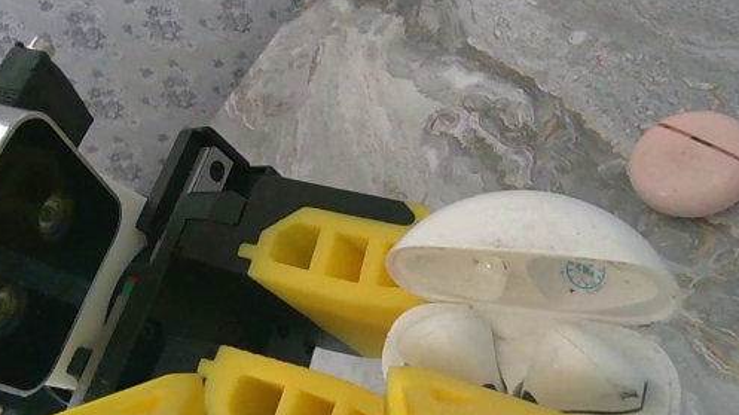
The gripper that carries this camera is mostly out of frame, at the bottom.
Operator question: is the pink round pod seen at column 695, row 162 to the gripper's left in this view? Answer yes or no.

No

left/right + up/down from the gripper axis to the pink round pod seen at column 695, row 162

In the gripper's own frame, pointing the fingers straight at the pink round pod seen at column 695, row 162 calls for a shift of 18 cm right and 3 cm down.

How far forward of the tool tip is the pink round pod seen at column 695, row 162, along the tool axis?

The gripper's remaining advance to be level with the pink round pod seen at column 695, row 162 is 16 cm.

